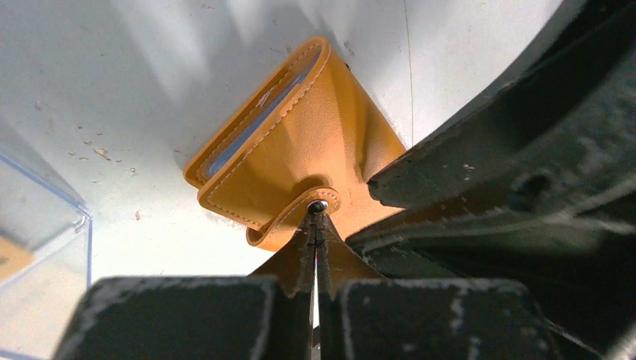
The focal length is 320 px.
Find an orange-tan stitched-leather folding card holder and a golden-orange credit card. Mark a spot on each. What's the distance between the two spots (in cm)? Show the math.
Orange-tan stitched-leather folding card holder: at (301, 146), depth ≈ 12.7 cm
Golden-orange credit card: at (16, 258), depth ≈ 11.0 cm
Difference across the image ≈ 10.5 cm
Depth difference = 12.7 - 11.0 = 1.7 cm
Distance = sqrt(difference across the image^2 + depth difference^2) = sqrt(10.5^2 + 1.7^2) = 10.6 cm
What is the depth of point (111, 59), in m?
0.096
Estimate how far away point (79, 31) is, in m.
0.089
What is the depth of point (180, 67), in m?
0.106
